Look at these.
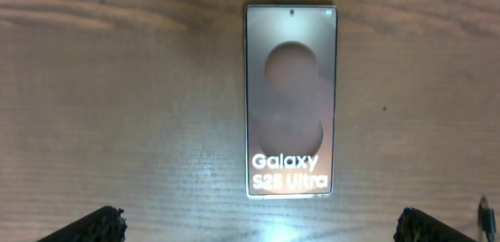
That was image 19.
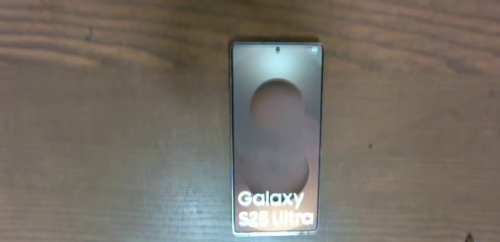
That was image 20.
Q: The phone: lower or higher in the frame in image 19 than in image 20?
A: higher
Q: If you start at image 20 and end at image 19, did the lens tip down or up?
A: down
